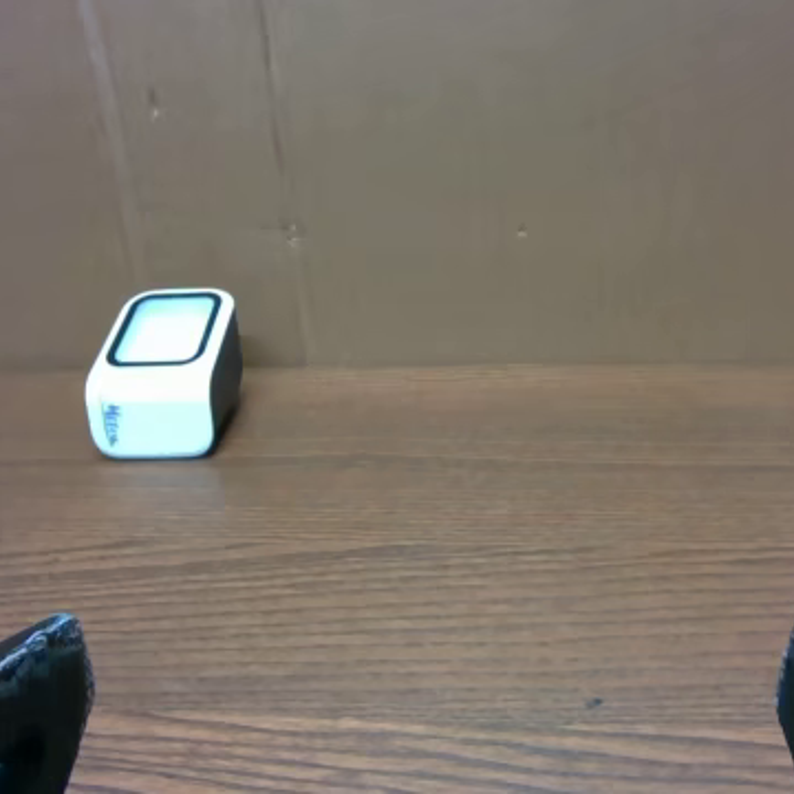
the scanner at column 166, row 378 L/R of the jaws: left
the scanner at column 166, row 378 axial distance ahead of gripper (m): 0.384
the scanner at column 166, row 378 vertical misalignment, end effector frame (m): down 0.125
